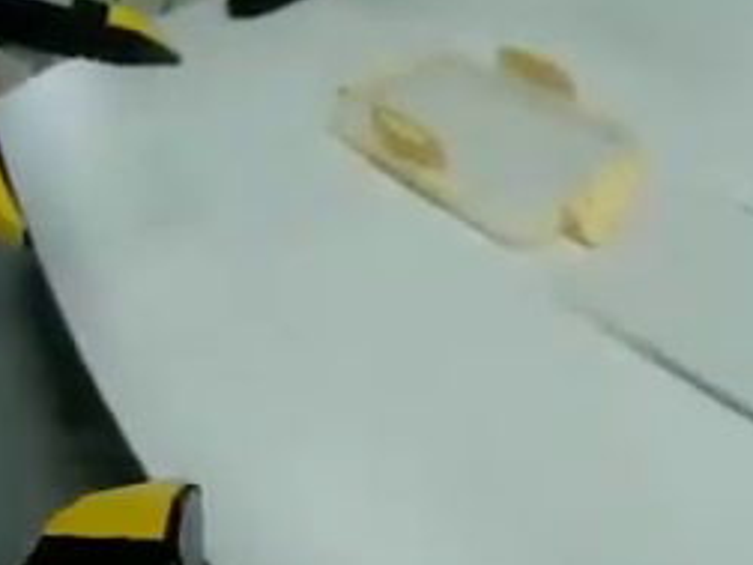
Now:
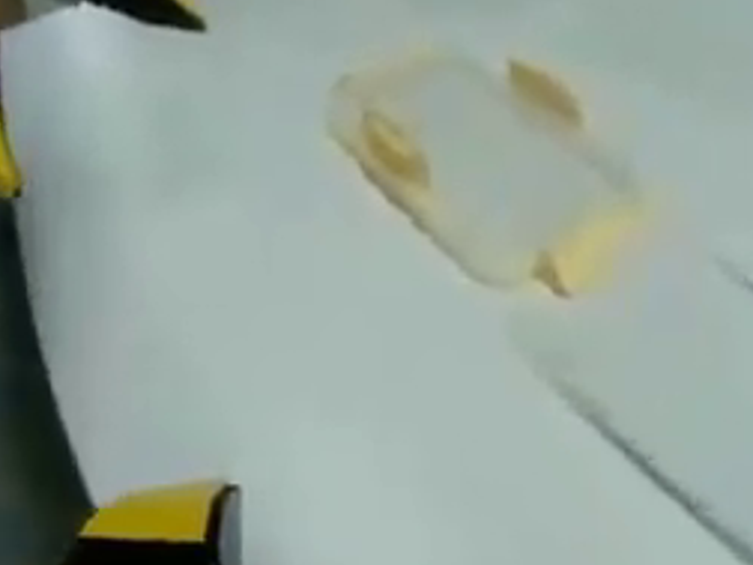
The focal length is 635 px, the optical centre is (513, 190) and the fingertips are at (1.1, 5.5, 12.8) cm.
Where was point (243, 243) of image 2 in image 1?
[272, 244]
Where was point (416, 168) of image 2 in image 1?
[431, 154]
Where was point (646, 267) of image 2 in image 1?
[661, 212]
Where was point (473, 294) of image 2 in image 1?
[502, 258]
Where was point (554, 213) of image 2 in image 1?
[566, 176]
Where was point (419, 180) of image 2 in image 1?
[435, 164]
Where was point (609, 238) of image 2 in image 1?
[621, 191]
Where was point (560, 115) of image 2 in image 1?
[555, 90]
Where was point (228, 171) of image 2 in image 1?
[244, 183]
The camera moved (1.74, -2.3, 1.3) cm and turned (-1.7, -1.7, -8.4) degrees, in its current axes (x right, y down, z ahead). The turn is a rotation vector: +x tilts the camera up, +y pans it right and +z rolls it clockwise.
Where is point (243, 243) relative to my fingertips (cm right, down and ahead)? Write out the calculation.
Same point in image 1: (272, 244)
Lens distortion: significant, but it mostly cancels in the depth
Corrected for the turn = (272, 244) rotated by (1.7, 1.7, 8.4) degrees = (290, 191)
Shift in y = 191 - 243 = -52 px
Pixels from centre = 191 - 190 = 1 px
Depth = (focal length · move down - pixels from centre · move ahead) / shift = (635 · (-2.3) - 1 · 1.3) / (-52) = (-1460.5 - 1.3) / (-52) = -1461.8 / (-52) = 28.1 cm
Right of the camera ≈ -12.8 cm
Down from the camera ≈ 2.5 cm
Offset = (right, down, depth) - fingertips = (-12.8, 2.5, 28.1) - (1.1, 5.5, 12.8) = (-13.9, -3.0, 15.3) cm
Between the fingers? no
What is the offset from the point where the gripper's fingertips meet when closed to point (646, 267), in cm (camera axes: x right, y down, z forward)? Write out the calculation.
Same point in image 1: (661, 212)
Lens distortion: small
Corrected for the turn = (661, 212) rotated by (1.7, 1.7, 8.4) degrees = (677, 216)
Shift in y = 216 - 267 = -51 px
Pixels from centre = 216 - 190 = 26 px
Depth = (focal length · move down - pixels from centre · move ahead) / shift = (635 · (-2.3) - 26 · 1.3) / (-51) = (-1460.5 - 33.8) / (-51) = -1494.3 / (-51) = 29.3 cm
Right of the camera ≈ 6.3 cm
Down from the camera ≈ 3.6 cm
Offset = (right, down, depth) - fingertips = (6.3, 3.6, 29.3) - (1.1, 5.5, 12.8) = (5.2, -1.9, 16.5) cm
Between the fingers? no
